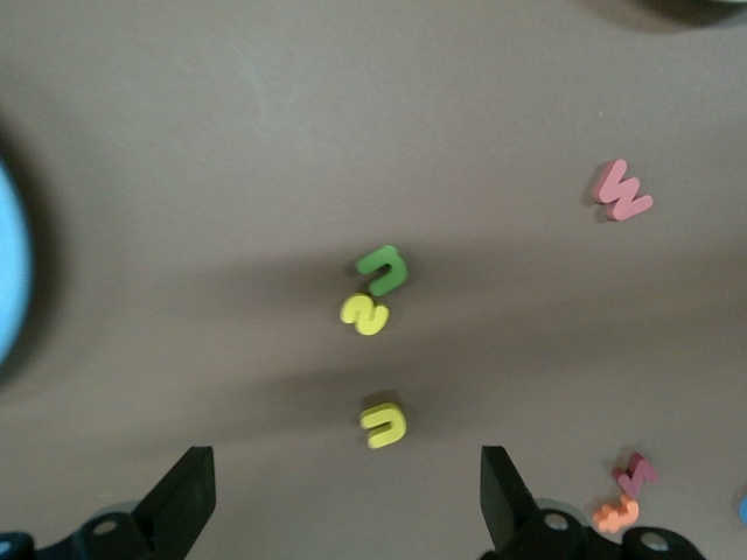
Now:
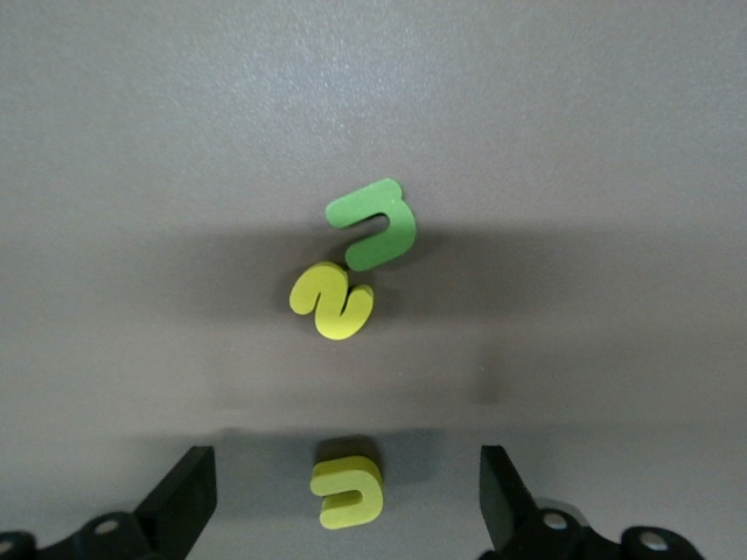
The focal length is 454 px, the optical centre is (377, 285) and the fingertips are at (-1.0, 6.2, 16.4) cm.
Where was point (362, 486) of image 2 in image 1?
[392, 419]
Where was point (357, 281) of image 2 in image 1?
[378, 301]
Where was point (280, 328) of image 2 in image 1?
[335, 332]
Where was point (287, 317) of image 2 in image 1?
[339, 324]
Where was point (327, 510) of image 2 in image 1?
[372, 435]
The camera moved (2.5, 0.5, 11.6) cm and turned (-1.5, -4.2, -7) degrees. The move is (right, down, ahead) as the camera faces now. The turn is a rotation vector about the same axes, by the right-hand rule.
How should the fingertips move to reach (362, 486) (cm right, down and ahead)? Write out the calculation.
Match in image 1: (392, 419)
Lens distortion: small
Without the rotation = (392, 419) rotated by (1.5, 4.2, 7) degrees = (409, 410)
Parallax in y = 410 - 486 = -76 px
Pixels from centre = 410 - 285 = 125 px
Depth = (focal length * move down - pixels from centre * move ahead) / parallax = (454 * 0.5 - 125 * 11.6) / (-76) = (227 - 1450) / (-76) = -1223 / (-76) = 16.1 cm
Right of the camera = (x - centre x) * depth / focal length = (362 - 377) * 16.1 / 454 = -0.5 cm
Down from the camera = (y - centre y) * depth / focal length = (486 - 285) * 16.1 / 454 = 7.1 cm
From the fingertips = (right, down, depth) - fingertips = (-0.5, 7.1, 16.1) - (-1.0, 6.2, 16.4) = (0.5, 0.9, -0.3) cm
Between the fingers? yes
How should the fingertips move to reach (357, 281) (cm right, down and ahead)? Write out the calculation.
Match in image 1: (378, 301)
Lens distortion: small
Without the rotation = (378, 301) rotated by (1.5, 4.2, 7) degrees = (410, 291)
Parallax in x = 410 - 357 = 53 px
Pixels from centre = 410 - 377 = 33 px
Depth = (focal length * move right - pixels from centre * move ahead) / parallax = (454 * 2.5 - 33 * 11.6) / 53 = (1135 - 382.8) / 53 = 752.2 / 53 = 14.2 cm
Right of the camera = (x - centre x) * depth / focal length = (357 - 377) * 14.2 / 454 = -0.6 cm
Down from the camera = (y - centre y) * depth / focal length = (281 - 285) * 14.2 / 454 = -0.1 cm
From the fingertips = (right, down, depth) - fingertips = (-0.6, -0.1, 14.2) - (-1.0, 6.2, 16.4) = (0.4, -6.3, -2.2) cm
Between the fingers? no
